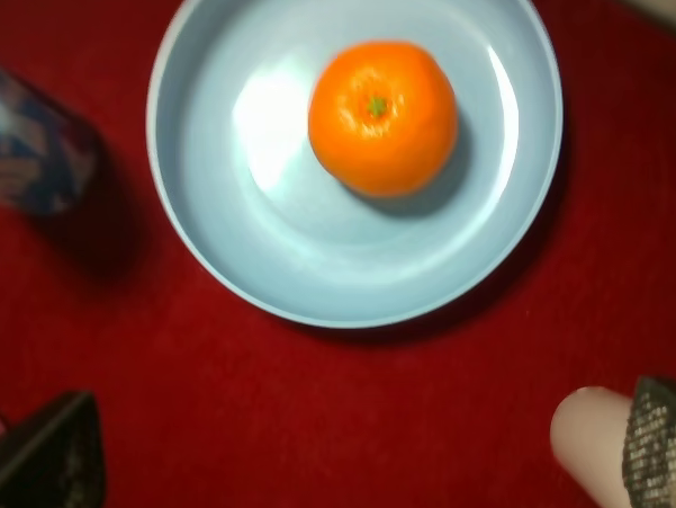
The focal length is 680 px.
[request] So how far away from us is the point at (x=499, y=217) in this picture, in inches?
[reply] 14.0 inches from the camera.
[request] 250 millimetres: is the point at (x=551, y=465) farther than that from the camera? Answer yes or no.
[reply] Yes.
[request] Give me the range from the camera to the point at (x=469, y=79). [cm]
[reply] It's roughly 36.9 centimetres from the lens.
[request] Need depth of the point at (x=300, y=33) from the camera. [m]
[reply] 0.381 metres or so.
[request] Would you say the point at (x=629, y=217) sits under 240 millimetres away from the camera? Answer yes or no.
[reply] No.
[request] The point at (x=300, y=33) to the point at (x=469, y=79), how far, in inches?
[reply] About 3.8 inches apart.
